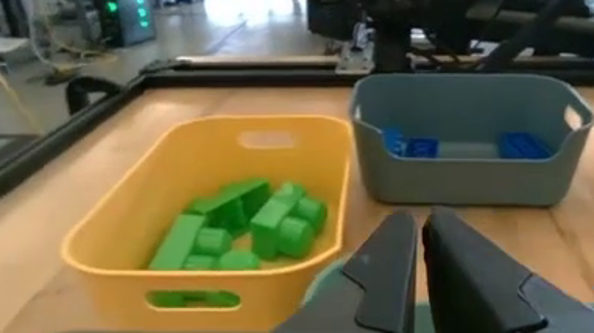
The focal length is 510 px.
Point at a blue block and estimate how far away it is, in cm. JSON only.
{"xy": [521, 147], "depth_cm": 49.6}
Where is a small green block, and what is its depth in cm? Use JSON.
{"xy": [293, 231], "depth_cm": 36.2}
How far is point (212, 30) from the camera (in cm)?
470.7
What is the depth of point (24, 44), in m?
4.052
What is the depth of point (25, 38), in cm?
427.8
